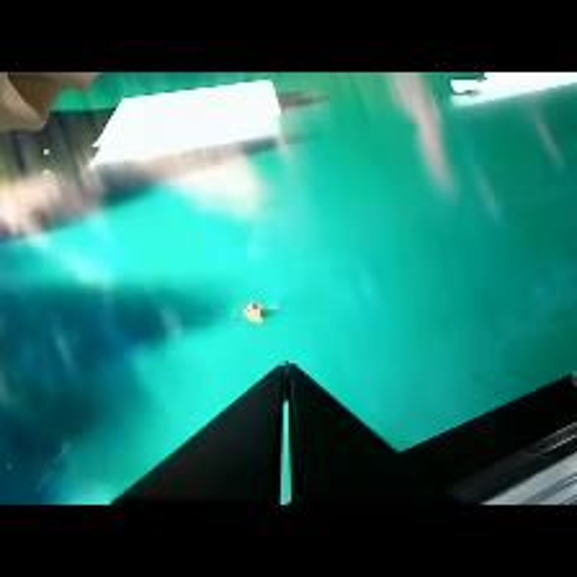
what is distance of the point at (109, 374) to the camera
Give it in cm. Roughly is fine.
41 centimeters

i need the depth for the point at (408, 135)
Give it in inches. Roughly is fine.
21 inches

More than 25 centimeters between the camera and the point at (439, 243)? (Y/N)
Y

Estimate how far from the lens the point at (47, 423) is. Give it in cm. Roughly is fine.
39 centimeters

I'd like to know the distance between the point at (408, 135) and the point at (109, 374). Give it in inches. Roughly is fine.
12 inches

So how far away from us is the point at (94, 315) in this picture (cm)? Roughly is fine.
41 centimeters

